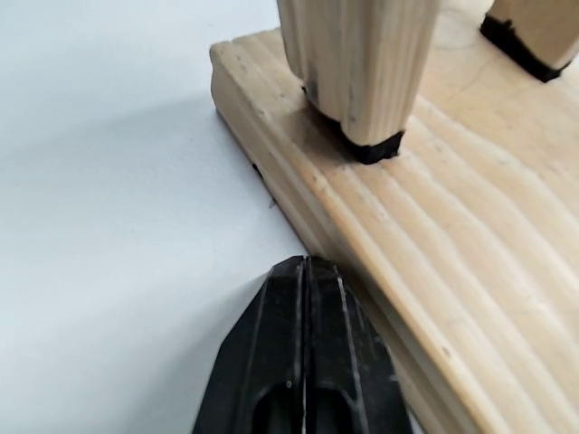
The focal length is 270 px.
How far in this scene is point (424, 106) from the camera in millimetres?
99

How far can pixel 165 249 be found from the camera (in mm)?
91

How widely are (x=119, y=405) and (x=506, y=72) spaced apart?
0.589 ft

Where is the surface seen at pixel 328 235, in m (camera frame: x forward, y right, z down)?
(0.083, 0.009, -0.001)

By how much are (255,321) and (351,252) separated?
32 mm

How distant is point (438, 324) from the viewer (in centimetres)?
6.9

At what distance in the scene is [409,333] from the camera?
69mm

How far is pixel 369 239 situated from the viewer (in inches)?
3.00

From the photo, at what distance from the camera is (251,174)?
0.352 feet

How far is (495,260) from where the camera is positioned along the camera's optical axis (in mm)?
78

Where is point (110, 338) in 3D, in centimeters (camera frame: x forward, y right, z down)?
(7.9, -5.4, 2.9)

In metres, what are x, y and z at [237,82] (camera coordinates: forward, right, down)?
(0.096, -0.021, -0.055)

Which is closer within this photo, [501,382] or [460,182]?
[501,382]

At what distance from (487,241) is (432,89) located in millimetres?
61

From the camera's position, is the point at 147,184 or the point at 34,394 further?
the point at 147,184

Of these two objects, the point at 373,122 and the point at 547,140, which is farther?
the point at 547,140

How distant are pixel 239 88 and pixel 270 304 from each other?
7.6cm

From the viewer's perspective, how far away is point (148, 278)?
0.284 ft

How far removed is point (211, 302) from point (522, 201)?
0.341 feet

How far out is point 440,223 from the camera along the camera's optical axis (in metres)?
0.081

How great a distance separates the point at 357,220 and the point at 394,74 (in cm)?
3.6
